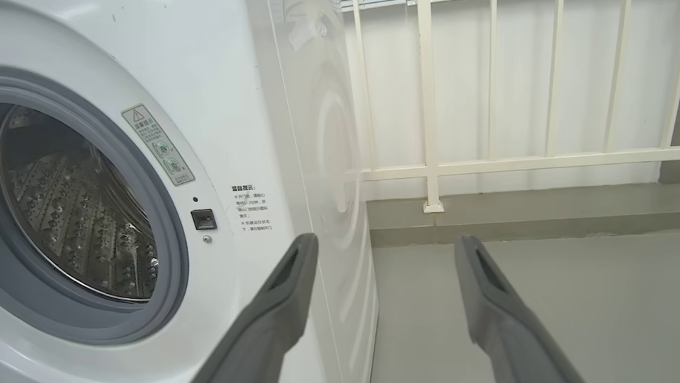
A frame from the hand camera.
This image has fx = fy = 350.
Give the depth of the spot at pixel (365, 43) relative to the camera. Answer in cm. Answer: I'd estimate 128cm.
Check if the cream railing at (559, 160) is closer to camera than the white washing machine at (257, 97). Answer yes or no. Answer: No
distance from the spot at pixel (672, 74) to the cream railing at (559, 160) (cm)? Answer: I'd say 45cm.
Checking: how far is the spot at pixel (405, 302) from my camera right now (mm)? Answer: Roughly 912mm from the viewpoint.
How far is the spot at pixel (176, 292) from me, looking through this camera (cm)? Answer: The depth is 41cm.
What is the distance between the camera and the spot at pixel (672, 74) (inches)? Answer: Around 42in.
